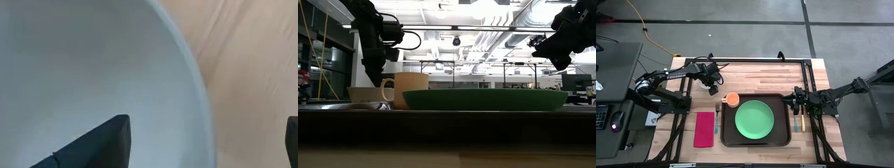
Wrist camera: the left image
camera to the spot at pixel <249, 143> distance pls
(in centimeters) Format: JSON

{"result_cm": 17.8}

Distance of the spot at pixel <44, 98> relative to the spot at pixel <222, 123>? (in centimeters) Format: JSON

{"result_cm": 9.7}

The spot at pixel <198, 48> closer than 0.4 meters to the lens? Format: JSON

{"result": true}

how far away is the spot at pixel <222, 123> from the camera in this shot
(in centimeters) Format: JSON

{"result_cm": 17.7}

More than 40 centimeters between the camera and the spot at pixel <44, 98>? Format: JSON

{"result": false}

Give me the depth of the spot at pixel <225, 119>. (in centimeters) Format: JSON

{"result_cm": 17.6}

